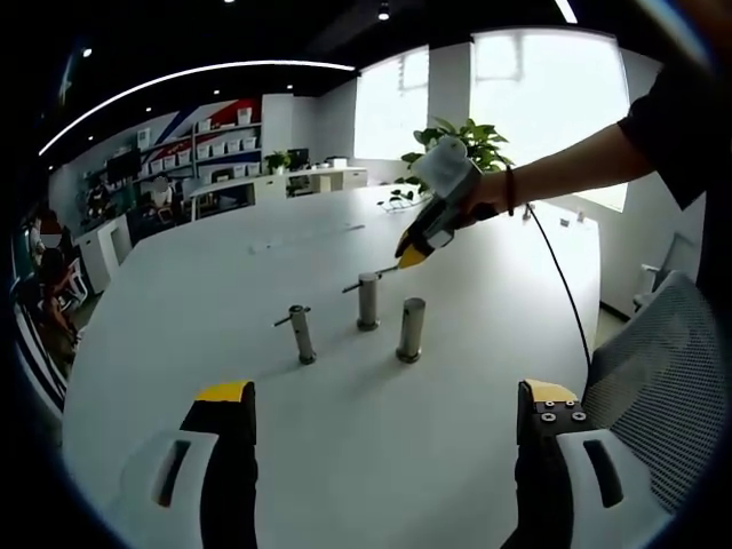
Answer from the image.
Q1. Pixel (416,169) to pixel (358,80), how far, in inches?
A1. about 188 in

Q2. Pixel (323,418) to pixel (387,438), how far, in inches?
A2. about 2 in

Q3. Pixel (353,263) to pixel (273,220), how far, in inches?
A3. about 17 in

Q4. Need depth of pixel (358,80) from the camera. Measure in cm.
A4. about 343 cm

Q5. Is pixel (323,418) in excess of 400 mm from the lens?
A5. nope

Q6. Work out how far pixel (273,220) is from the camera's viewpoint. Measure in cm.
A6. about 69 cm

